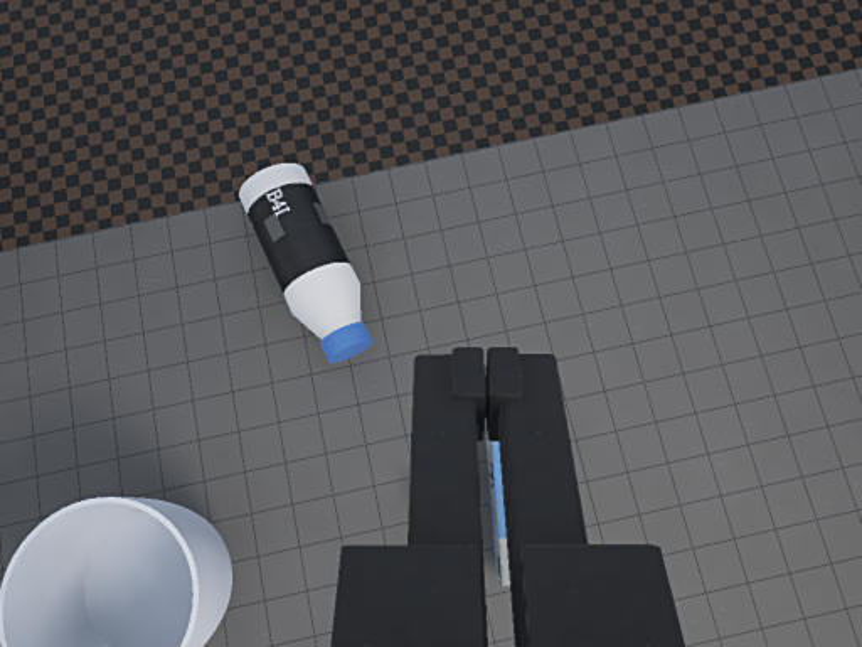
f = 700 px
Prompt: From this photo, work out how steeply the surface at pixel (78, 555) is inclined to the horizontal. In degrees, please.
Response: 83°

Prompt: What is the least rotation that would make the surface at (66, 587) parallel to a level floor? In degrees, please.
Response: 83°

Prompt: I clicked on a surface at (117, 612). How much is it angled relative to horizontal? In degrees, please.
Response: 0°

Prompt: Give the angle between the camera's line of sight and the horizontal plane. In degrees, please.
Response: 77°

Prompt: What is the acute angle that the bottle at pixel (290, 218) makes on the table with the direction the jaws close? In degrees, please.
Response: 64°

